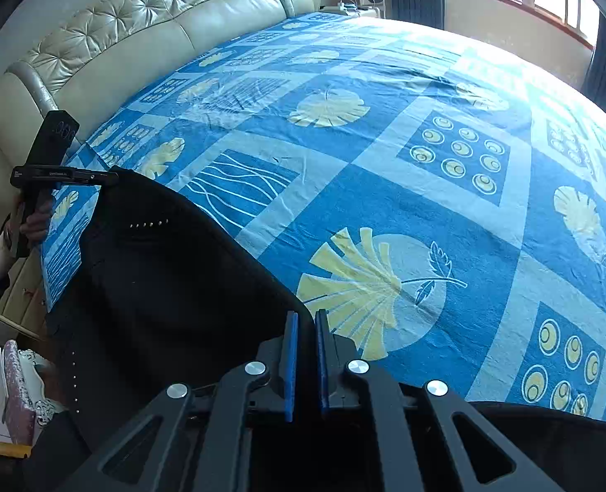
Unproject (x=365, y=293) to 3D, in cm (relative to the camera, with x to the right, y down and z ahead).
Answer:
(5.1, 4.0, 20.4)

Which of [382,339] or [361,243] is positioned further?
[361,243]

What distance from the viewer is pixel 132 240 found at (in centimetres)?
25.2

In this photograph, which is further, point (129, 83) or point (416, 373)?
point (129, 83)

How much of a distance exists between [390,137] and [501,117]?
9.97 inches

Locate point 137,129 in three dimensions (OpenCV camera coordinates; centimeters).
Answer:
(-43.9, -31.5, 51.9)

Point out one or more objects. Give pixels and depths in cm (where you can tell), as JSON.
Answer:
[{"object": "cream tufted headboard", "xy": [118, 30]}, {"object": "pants", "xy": [159, 275], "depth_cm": 22.0}]

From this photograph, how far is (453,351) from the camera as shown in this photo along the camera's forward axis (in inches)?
6.48

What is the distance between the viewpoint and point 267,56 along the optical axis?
60.3 cm

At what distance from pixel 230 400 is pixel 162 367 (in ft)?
0.559

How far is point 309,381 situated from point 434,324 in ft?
0.438

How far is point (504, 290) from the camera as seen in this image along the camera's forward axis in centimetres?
17.8

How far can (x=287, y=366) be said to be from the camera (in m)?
0.077

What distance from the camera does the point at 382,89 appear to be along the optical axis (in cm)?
38.2

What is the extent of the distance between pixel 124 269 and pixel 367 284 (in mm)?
265

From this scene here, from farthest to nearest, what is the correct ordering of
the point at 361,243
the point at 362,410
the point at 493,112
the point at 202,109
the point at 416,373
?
the point at 202,109 > the point at 493,112 > the point at 361,243 > the point at 416,373 > the point at 362,410

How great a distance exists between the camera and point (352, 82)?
1.341 feet

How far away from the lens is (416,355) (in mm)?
171
